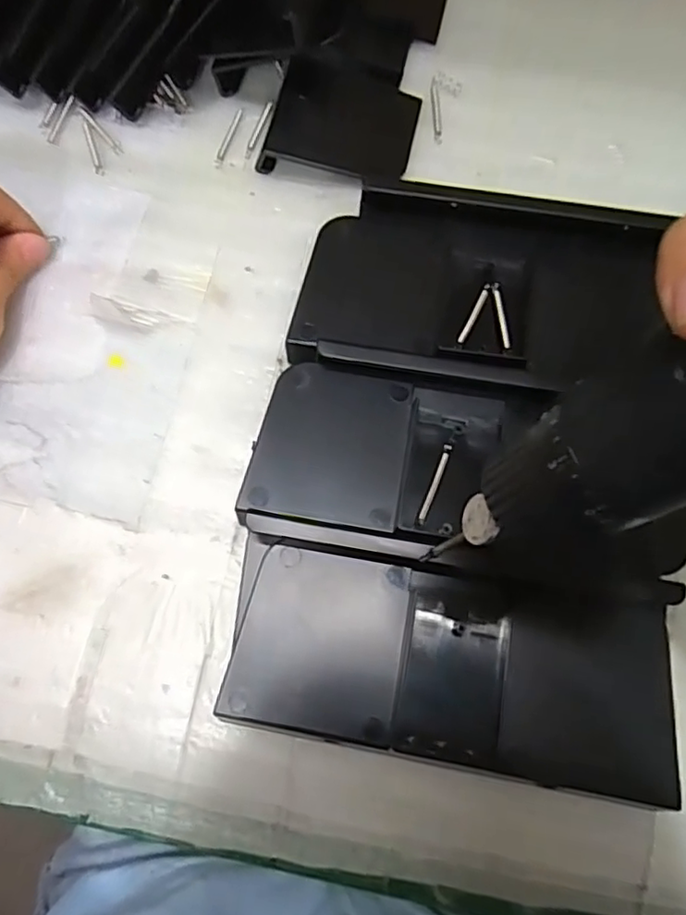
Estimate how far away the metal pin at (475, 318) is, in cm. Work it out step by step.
Edges: (490, 284), (458, 345)
Real size ≈ 3.0 cm
Size in the image = √((490 - 458)² + (345 - 284)²) = 69 px
Focal length ≈ 620 px
Distance from the camera = focal length · real size / size in the image = 620 · 3.0 / 69 = 27.0 cm
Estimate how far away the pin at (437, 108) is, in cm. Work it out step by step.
Edges: (433, 83), (439, 140)
Real size ≈ 3.0 cm
Size in the image = √((439 - 433)² + (140 - 83)²) = 57 px
Distance from the camera = focal length · real size / size in the image = 620 · 3.0 / 57 = 32.6 cm
